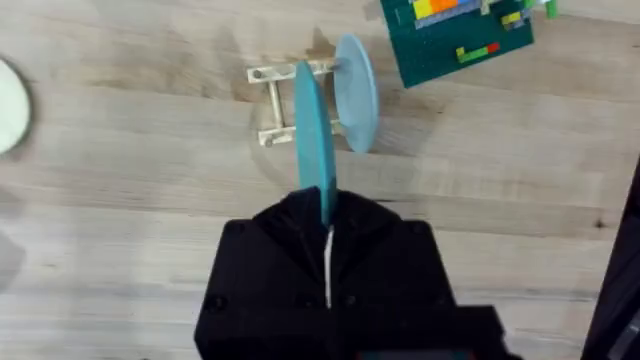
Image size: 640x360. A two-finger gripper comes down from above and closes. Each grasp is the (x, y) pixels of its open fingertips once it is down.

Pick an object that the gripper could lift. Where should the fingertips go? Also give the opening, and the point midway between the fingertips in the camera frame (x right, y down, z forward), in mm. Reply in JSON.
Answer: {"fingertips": [[473, 37], [477, 67]], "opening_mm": 33, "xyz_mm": [173, -141, 420]}

